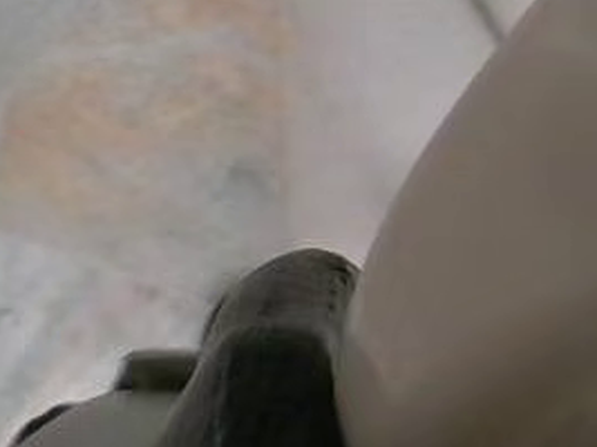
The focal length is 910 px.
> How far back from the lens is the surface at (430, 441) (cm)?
Roughly 6.1 cm.
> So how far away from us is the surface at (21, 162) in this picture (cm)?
It's roughly 64.0 cm from the lens.
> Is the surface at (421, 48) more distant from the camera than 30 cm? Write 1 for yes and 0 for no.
1
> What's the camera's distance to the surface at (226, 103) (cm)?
Maybe 63.4 cm.
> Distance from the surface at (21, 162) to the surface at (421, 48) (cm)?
Straight line: 29.1 cm.
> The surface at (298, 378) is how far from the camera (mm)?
It's roughly 67 mm from the lens.
